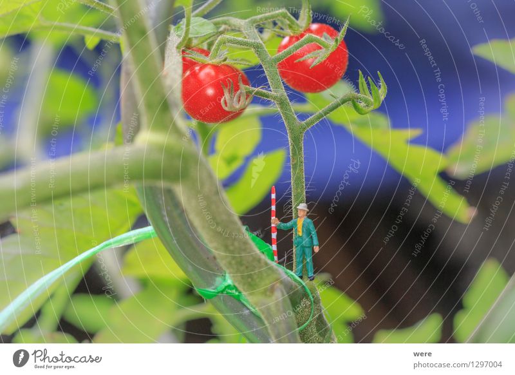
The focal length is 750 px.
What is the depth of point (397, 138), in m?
0.22
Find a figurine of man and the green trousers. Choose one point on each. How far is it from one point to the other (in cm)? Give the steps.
Figurine of man: pixel (302, 239), depth ≈ 21.6 cm
Green trousers: pixel (300, 258), depth ≈ 21.6 cm
Gap across the image ≈ 0.5 cm
Depth gap = 21.6 − 21.6 = 0.0 cm
Straight-line distance = √(gap across the image² + depth gap²) = √(0.5² + 0.0²) = 0.5 cm
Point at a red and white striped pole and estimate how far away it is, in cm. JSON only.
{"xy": [274, 227], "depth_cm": 21.6}
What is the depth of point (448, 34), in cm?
22.3
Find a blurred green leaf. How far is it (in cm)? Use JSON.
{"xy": [416, 165], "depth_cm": 22.2}
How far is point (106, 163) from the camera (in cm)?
19.1
